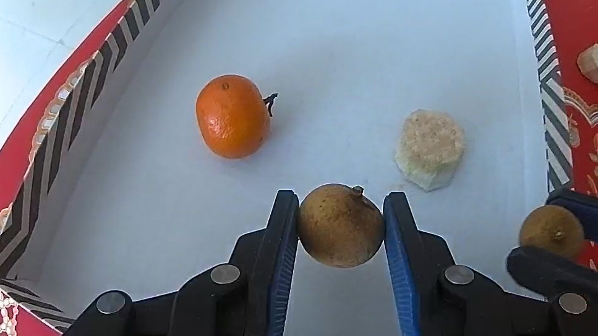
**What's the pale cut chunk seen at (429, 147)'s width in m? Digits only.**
0.031

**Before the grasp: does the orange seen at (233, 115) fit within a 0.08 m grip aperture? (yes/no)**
yes

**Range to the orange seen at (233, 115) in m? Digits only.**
0.146

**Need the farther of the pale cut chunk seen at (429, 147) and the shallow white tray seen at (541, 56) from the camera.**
shallow white tray

